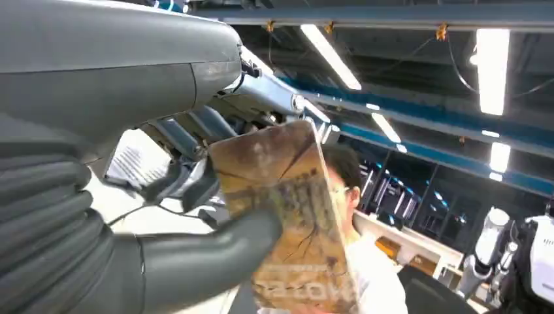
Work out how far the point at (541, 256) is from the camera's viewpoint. Estimated at 56.8 in.
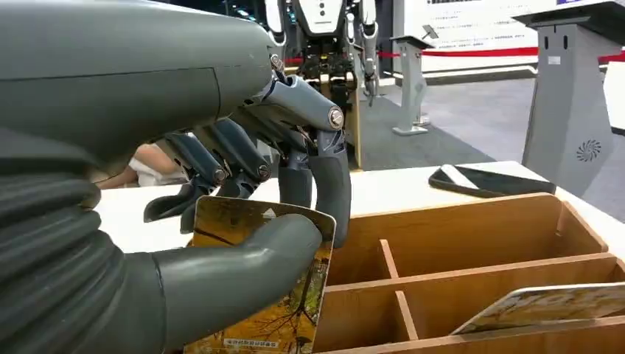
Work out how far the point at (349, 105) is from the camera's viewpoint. Estimated at 96.9 in.
